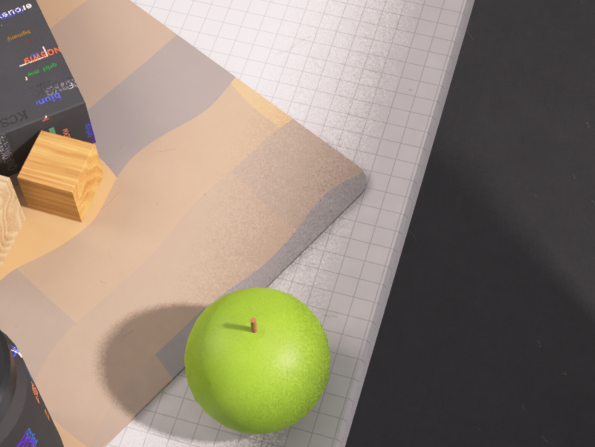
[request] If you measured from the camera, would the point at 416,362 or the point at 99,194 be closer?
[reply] point at 99,194
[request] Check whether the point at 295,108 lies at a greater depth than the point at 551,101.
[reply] No.
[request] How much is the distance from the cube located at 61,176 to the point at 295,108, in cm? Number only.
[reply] 13.4
